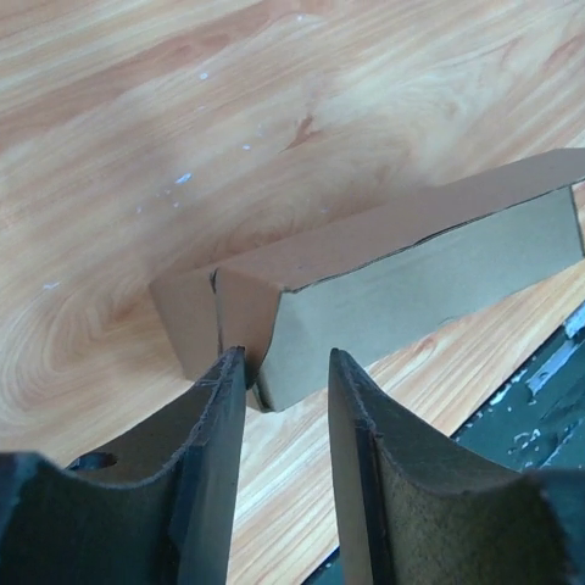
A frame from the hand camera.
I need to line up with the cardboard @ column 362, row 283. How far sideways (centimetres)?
Right: 2.5 centimetres

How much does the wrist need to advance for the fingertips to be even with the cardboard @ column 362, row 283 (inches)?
1.3 inches

